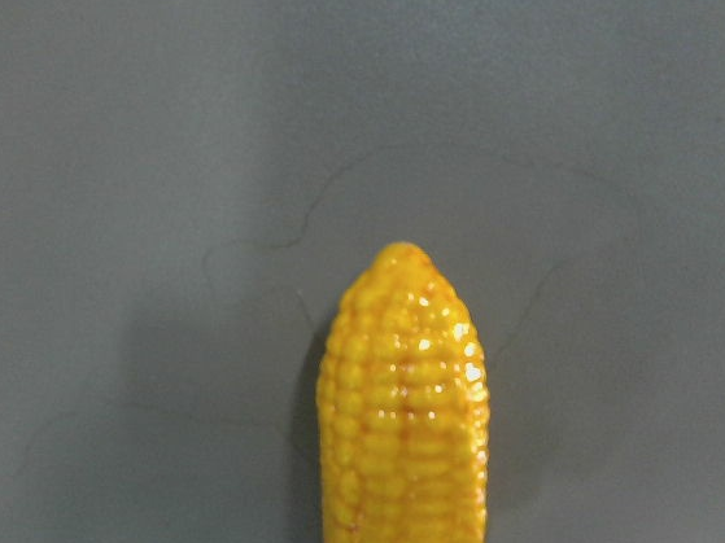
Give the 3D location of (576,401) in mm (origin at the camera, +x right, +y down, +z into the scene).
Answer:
(57, 35, 161)

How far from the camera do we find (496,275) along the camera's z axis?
0.505 feet

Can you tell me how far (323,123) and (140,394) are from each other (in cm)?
8.4

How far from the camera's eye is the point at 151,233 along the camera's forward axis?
0.484 ft

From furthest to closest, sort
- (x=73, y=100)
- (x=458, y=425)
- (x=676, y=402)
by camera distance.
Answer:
1. (x=676, y=402)
2. (x=73, y=100)
3. (x=458, y=425)

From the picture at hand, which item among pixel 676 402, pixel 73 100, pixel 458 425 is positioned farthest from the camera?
pixel 676 402

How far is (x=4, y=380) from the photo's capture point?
15.2cm

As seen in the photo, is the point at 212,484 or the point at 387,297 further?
the point at 212,484

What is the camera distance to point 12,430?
15.4 cm

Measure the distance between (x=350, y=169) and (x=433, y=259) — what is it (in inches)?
1.22

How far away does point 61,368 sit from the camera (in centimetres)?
15.2

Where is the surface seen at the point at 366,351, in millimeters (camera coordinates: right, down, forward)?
(1, 16, 121)

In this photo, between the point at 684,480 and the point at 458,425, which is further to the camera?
the point at 684,480

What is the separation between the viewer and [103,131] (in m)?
0.143

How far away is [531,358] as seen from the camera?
0.159m

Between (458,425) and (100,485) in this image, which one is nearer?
(458,425)

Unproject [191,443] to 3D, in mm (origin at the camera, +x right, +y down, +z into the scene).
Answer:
(-46, 46, 158)

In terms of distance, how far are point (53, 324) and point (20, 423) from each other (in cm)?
2.9

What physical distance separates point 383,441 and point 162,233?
0.247ft

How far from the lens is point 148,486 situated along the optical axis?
0.159 m

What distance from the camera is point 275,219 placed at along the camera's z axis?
0.149m

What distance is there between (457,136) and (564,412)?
3.10 inches
